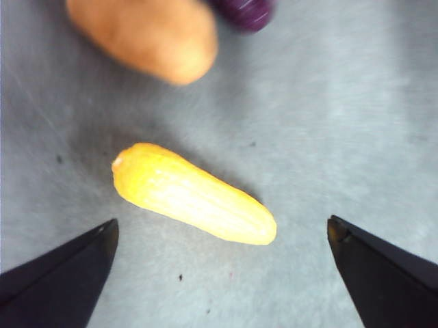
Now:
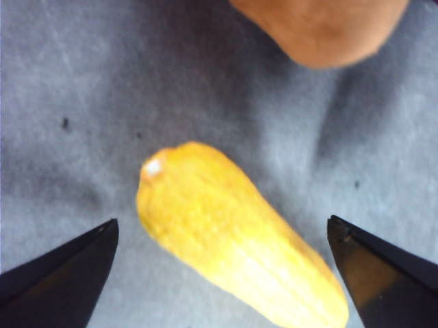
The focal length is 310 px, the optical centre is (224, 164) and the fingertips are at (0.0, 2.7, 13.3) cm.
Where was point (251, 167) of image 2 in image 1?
[182, 152]
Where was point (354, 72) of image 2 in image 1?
[222, 79]
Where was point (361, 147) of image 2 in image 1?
[245, 121]
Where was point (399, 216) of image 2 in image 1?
[290, 156]
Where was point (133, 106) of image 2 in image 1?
[96, 137]
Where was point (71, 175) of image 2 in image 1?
[70, 189]
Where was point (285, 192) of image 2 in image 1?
[209, 162]
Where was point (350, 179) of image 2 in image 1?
[247, 142]
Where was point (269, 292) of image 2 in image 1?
[211, 212]
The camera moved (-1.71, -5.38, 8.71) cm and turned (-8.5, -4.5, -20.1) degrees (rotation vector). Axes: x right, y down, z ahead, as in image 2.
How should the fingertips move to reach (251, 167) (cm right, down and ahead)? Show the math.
In image 1: (182, 152)
Lens distortion: small
Corrected for the turn = (182, 152) rotated by (8.5, 4.5, 20.1) degrees = (220, 97)
Disparity in y = 97 - 167 = -70 px
Pixels from centre = 97 - 164 = -67 px
Depth = (focal length * move down - pixels from centre * move ahead) / disparity = (310 * (-5.38) - (-67) * 8.71) / (-70) = (-1667.8 - (-583.57)) / (-70) = -1084.23 / (-70) = 15.5 cm
Right of the camera = (x - centre x) * depth / focal length = (251 - 224) * 15.5 / 310 = 1.4 cm
Down from the camera = (y - centre y) * depth / focal length = (167 - 164) * 15.5 / 310 = 0.1 cm
From the fingertips = (right, down, depth) - fingertips = (1.4, 0.1, 15.5) - (0.0, 2.7, 13.3) = (1.4, -2.6, 2.2) cm
Would closing now pinch that exact spot? no
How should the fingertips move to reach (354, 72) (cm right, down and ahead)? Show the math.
In image 1: (222, 79)
Lens distortion: small
Corrected for the turn = (222, 79) rotated by (8.5, 4.5, 20.1) degrees = (286, 37)
Disparity in x = 286 - 354 = -68 px
Pixels from centre = 286 - 224 = 62 px
Depth = (focal length * move right - pixels from centre * move ahead) / disparity = (310 * (-1.71) - 62 * 8.71) / (-68) = (-530.1 - 540.02) / (-68) = -1070.12 / (-68) = 15.7 cm
Right of the camera = (x - centre x) * depth / focal length = (354 - 224) * 15.7 / 310 = 6.6 cm
Down from the camera = (y - centre y) * depth / focal length = (72 - 164) * 15.7 / 310 = -4.7 cm
From the fingertips = (right, down, depth) - fingertips = (6.6, -4.7, 15.7) - (0.0, 2.7, 13.3) = (6.6, -7.4, 2.4) cm
Would closing now pinch that exact spot? no
